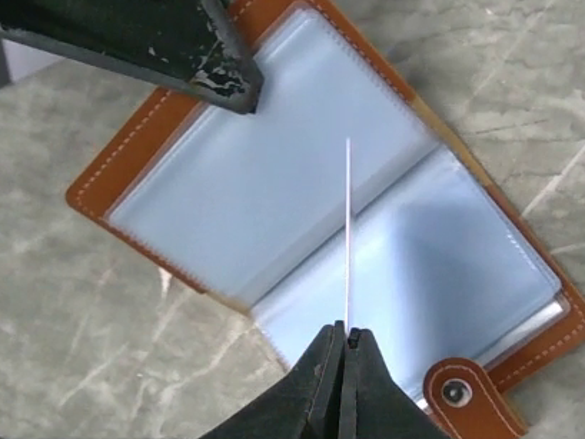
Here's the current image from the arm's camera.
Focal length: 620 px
Using depth, how far is the spot at pixel 469,228 from the spot at pixel 17,122 (mm)? -> ~220 mm
What depth would a depth sensor at the camera report for the spot at pixel 456,139 (mm)? -> ~207 mm
I'm wondering how far the spot at pixel 456,139 is from the spot at pixel 138,69. (Unit: mm) -> ~102 mm
